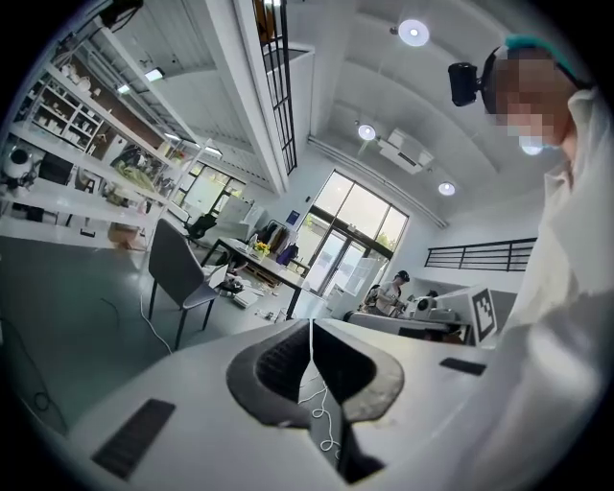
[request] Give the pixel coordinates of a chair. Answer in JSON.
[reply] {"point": [177, 273]}
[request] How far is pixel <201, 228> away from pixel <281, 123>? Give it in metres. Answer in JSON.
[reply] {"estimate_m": 3.29}
